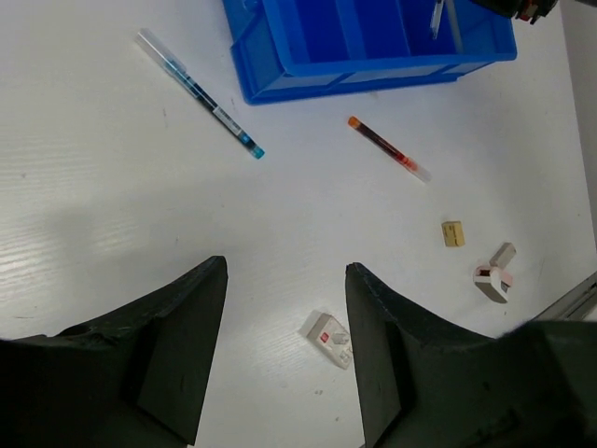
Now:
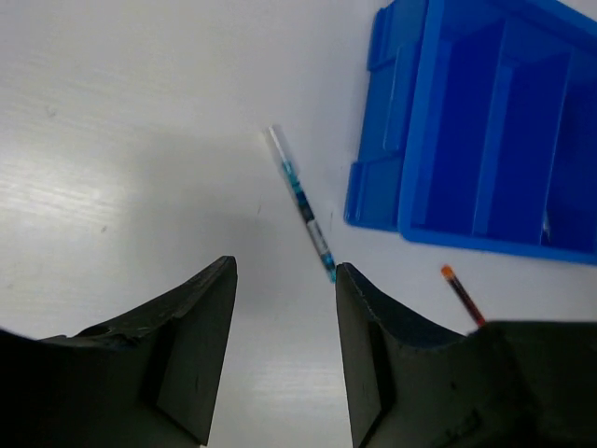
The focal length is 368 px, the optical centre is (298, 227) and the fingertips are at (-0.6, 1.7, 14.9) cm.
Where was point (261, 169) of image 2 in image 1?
[149, 77]
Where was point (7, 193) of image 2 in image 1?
out of view
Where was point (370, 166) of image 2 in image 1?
[246, 41]
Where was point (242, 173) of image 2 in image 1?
[132, 83]
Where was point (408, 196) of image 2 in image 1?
[281, 38]
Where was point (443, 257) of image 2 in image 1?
[344, 109]
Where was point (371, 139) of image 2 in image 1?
[233, 8]
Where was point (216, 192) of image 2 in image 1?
[117, 109]
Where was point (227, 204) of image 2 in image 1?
[132, 117]
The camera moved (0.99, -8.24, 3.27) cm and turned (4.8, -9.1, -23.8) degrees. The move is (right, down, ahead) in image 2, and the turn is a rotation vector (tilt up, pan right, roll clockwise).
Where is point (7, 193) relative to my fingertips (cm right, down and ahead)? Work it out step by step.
Same point in image 1: out of view, so can't triangulate
Estimated depth ≈ 22.9 cm
Right of the camera ≈ -18.4 cm
Down from the camera ≈ -2.1 cm
From the fingertips = (right, down, depth) − fingertips = (-18.4, -2.1, 22.9) − (-0.6, 1.7, 14.9) = (-17.8, -3.8, 8.0) cm
Between the fingers? no
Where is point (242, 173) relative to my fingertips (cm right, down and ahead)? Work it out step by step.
Same point in image 1: (132, 83)
Lens distortion: small
With the camera's turn undone = (132, 83) rotated by (-4.8, 9.1, 23.8) degrees = (260, 83)
Disparity in y = 83 − 173 = -90 px
Pixels from centre = 83 − 227 = -144 px
Depth = (focal length × move down − pixels from centre × move ahead) / disparity = (368 × (-8.24) − (-144) × 3.27) / (-90) = (-3032.32 − (-470.88)) / (-90) = -2561.44 / (-90) = 28.5 cm
Right of the camera = (x − centre x) × depth / focal length = (242 − 298) × 28.5 / 368 = -4.3 cm
Down from the camera = (y − centre y) × depth / focal length = (173 − 227) × 28.5 / 368 = -4.2 cm
From the fingertips = (right, down, depth) − fingertips = (-4.3, -4.2, 28.5) − (-0.6, 1.7, 14.9) = (-3.7, -5.9, 13.6) cm
Between the fingers? no
